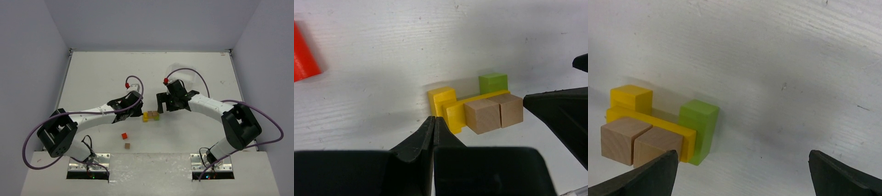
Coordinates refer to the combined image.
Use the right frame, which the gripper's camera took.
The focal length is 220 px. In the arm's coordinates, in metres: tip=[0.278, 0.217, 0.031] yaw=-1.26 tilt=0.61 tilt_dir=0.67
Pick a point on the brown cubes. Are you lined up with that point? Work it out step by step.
Brown cubes: pixel (621, 141)
Spot straight below the gripper: (757, 129)
Offset right in the picture ≈ -0.084 m
Offset up in the picture ≈ 0.004 m
Picture right, in the arm's axes = (cos(yaw), sin(yaw)) = (cos(-1.26), sin(-1.26)) = (0.306, -0.952)
Picture up, in the arm's axes = (-sin(yaw), cos(yaw)) = (0.952, 0.306)
Move = offset right × picture right + offset up × picture up = -0.084 × (0.306, -0.952) + 0.004 × (0.952, 0.306) = (-0.022, 0.081) m
New position = tip + move = (0.278, 0.217) + (-0.022, 0.081) = (0.256, 0.298) m
Distance to move = √((-0.022)² + 0.081²) = 0.084 m
Lined up (within 0.02 m)? 0.084 ≥ 0.02, so no
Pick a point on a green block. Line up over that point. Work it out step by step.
Green block: pixel (701, 129)
Spot straight below the gripper: (757, 129)
Offset right in the picture ≈ -0.041 m
Offset up in the picture ≈ 0.005 m
Picture right, in the arm's axes = (cos(yaw), sin(yaw)) = (cos(-1.26), sin(-1.26)) = (0.306, -0.952)
Picture up, in the arm's axes = (-sin(yaw), cos(yaw)) = (0.952, 0.306)
Move = offset right × picture right + offset up × picture up = -0.041 × (0.306, -0.952) + 0.005 × (0.952, 0.306) = (-0.008, 0.041) m
New position = tip + move = (0.278, 0.217) + (-0.008, 0.041) = (0.270, 0.258) m
Distance to move = √((-0.008)² + 0.041²) = 0.042 m
Already lined up (within 0.02 m)? 0.042 ≥ 0.02, so no
